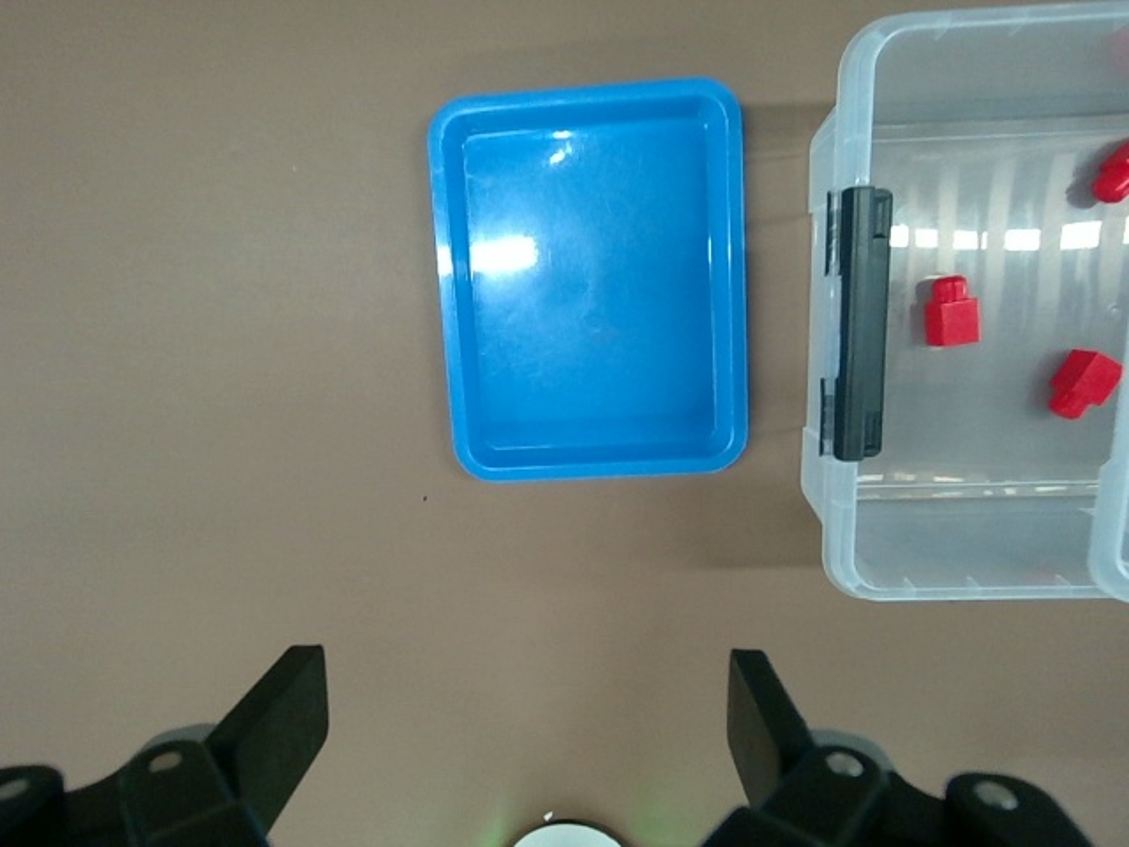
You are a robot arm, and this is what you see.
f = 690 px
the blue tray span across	10.3 inches
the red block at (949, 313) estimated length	2.3 inches
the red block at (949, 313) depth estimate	22.5 inches
